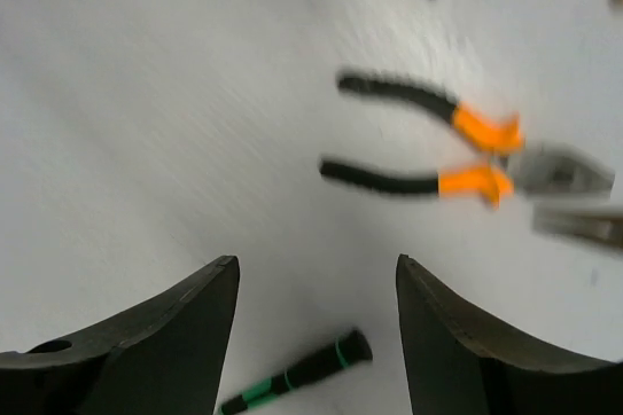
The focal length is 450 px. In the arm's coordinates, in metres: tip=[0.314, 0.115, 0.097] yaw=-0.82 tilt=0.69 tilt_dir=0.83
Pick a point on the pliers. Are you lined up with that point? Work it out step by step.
Pliers: pixel (543, 170)
Where the gripper would land if it went straight down: (333, 216)
Gap right in the image ~ 0.102 m
Gap up in the image ~ 0.027 m
Image right, in the arm's axes = (cos(yaw), sin(yaw)) = (cos(-0.82), sin(-0.82)) = (0.682, -0.731)
Image up, in the arm's axes = (-sin(yaw), cos(yaw)) = (0.731, 0.682)
Move = gap right * image right + gap up * image up = 0.102 * (0.682, -0.731) + 0.027 * (0.731, 0.682) = (0.089, -0.056) m
New position = tip + move = (0.314, 0.115) + (0.089, -0.056) = (0.403, 0.059) m
Distance to move = sqrt(0.089**2 + (-0.056)**2) = 0.105 m
Lined up (within 0.02 m)? 0.105 >= 0.02, so no
